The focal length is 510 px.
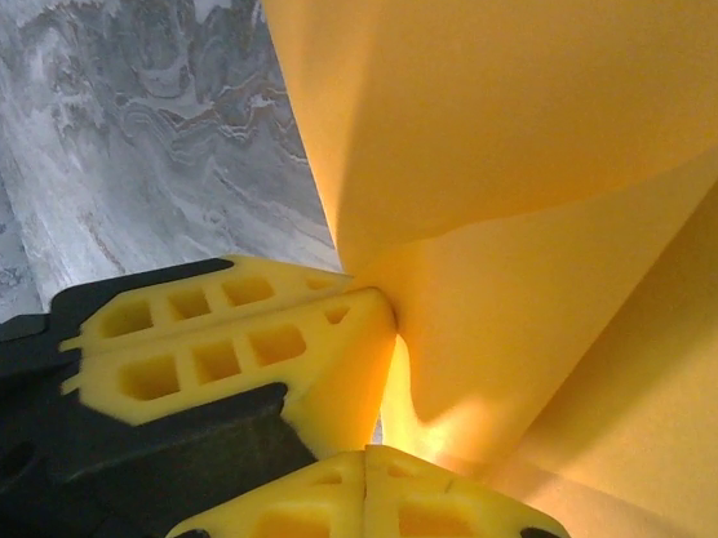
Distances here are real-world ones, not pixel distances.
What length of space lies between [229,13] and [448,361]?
0.360ft

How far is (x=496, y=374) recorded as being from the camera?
0.094 metres

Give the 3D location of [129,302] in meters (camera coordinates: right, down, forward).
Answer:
(-0.048, 0.007, 0.106)

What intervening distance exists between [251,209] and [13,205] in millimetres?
502

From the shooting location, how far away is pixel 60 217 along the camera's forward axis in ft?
1.229

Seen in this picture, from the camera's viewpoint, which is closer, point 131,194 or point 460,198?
point 460,198

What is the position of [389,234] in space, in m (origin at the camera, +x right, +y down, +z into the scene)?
(0.007, -0.008, 0.112)

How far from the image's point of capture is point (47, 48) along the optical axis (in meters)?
0.281

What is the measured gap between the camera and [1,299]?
0.596 meters

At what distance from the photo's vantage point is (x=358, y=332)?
0.330ft

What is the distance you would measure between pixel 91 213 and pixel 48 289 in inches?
10.45

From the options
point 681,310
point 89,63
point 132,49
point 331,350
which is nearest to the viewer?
point 681,310

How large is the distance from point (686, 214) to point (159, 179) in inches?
7.53

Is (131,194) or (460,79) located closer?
(460,79)

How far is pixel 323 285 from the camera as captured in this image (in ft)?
0.373

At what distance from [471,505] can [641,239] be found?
45 mm

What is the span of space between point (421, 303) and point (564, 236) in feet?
0.107

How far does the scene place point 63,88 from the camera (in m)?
0.277

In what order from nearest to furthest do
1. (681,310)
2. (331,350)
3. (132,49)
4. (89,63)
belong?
1. (681,310)
2. (331,350)
3. (132,49)
4. (89,63)

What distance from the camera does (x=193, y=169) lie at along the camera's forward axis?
181 mm

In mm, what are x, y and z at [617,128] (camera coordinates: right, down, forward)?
(37, -20, 72)

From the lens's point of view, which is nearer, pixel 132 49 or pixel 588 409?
pixel 588 409

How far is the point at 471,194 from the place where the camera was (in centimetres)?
9.3
